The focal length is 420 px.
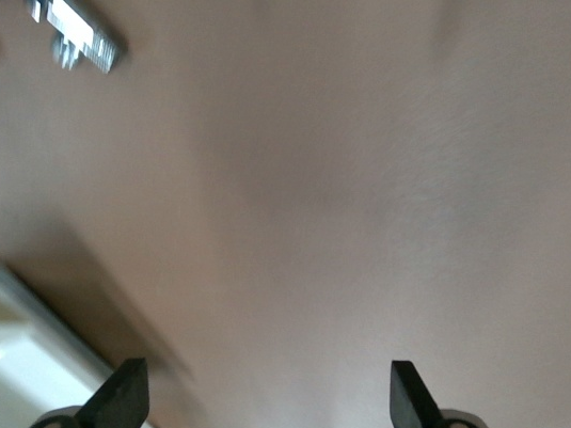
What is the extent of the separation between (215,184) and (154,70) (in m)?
0.089

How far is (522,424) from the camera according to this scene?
0.373m

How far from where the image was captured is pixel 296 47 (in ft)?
0.769

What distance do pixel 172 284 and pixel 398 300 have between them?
0.224 m

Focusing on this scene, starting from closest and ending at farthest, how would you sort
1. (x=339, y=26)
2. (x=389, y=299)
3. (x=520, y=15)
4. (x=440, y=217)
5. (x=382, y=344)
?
(x=520, y=15)
(x=339, y=26)
(x=440, y=217)
(x=389, y=299)
(x=382, y=344)

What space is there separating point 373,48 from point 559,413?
350 mm

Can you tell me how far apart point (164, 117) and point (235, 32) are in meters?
0.086

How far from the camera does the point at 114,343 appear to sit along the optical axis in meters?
0.550

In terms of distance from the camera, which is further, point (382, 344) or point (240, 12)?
point (382, 344)

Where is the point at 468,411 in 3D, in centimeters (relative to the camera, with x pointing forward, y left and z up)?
(38.7, -17.6, -19.1)

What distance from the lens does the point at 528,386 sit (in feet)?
1.116

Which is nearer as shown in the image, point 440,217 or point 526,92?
point 526,92

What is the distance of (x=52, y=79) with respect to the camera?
0.307 m

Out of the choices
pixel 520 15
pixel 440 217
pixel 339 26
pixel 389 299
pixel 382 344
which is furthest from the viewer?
pixel 382 344

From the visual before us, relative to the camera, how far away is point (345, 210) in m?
0.292

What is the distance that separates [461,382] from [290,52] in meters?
0.317

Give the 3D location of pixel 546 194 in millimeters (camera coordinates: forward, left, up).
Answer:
(237, -153, 11)

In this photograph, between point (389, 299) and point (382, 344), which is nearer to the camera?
point (389, 299)

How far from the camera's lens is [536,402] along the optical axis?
0.349 metres

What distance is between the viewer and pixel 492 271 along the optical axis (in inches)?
11.08

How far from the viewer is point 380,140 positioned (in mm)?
251

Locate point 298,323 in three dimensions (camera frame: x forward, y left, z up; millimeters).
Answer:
(390, -12, -105)

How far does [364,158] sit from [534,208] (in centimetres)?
10.6
